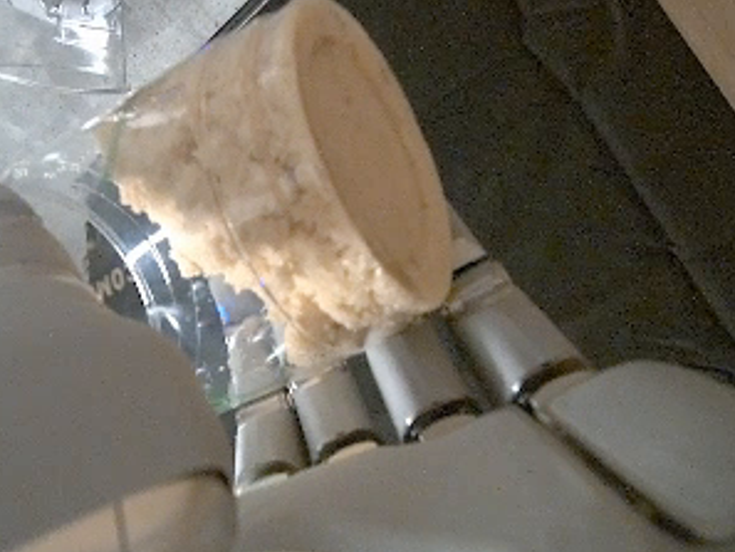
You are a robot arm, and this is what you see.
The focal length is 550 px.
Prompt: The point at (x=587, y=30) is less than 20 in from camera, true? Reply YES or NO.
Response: NO

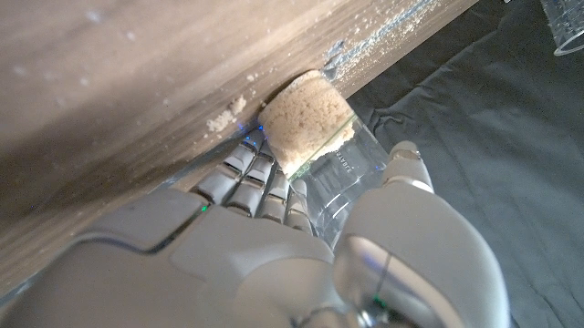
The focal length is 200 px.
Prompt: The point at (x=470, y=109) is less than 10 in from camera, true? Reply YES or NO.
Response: NO

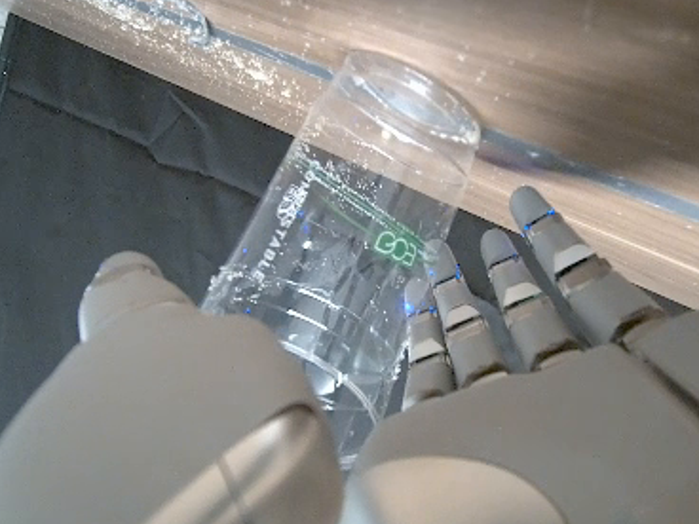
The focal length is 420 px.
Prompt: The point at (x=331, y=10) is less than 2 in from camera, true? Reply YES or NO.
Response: NO

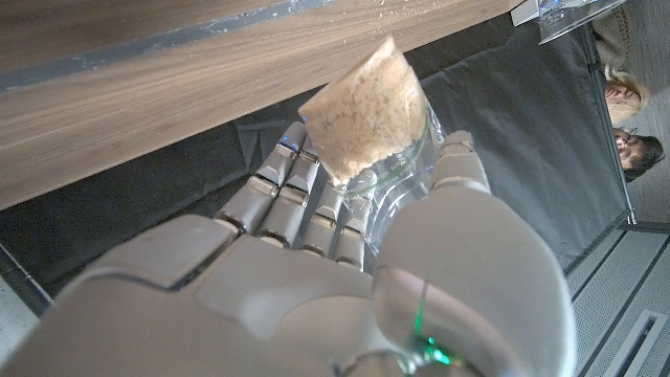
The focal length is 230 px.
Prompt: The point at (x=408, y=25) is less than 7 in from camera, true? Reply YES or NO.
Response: NO

